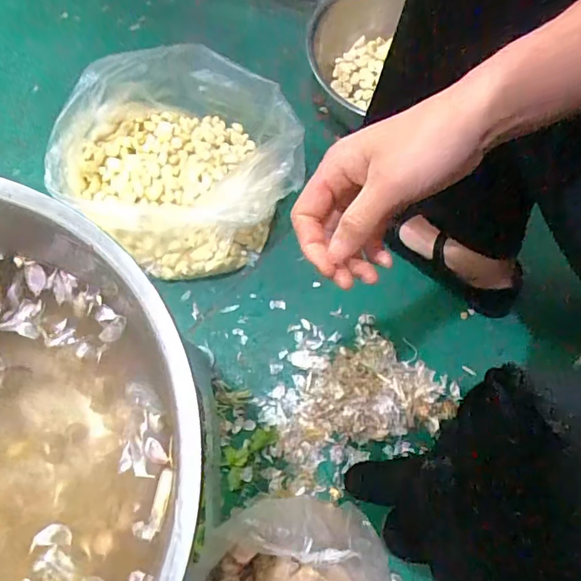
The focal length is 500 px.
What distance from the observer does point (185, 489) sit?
0.23 m

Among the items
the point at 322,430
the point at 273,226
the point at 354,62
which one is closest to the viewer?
the point at 322,430

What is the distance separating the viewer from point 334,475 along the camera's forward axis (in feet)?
1.99

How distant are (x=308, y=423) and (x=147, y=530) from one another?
0.36 metres

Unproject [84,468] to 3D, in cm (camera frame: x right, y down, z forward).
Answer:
(-12.4, 10.8, 30.3)

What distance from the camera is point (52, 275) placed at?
30.5 centimetres

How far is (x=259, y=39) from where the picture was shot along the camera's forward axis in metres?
0.80

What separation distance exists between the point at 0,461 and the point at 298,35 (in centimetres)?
71.2

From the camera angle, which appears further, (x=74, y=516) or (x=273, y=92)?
(x=273, y=92)

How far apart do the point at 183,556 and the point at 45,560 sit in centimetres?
9.3

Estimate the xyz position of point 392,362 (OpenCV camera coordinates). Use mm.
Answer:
(130, 92, 642)

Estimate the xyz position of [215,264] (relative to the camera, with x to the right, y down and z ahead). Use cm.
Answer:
(-9.8, -3.4, 65.2)

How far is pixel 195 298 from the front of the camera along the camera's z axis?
66.4cm

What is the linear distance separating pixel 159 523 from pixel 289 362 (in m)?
0.39

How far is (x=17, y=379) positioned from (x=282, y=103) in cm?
47.4

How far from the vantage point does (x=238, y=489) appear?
593 millimetres

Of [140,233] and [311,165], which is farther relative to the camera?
[311,165]

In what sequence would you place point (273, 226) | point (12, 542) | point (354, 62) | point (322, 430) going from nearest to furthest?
point (12, 542)
point (322, 430)
point (273, 226)
point (354, 62)

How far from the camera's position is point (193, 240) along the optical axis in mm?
651

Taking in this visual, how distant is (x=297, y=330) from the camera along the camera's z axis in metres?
0.66

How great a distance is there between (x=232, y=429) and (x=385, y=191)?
0.43 metres

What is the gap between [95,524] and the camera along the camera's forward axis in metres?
0.29

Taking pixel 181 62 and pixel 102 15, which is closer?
pixel 181 62
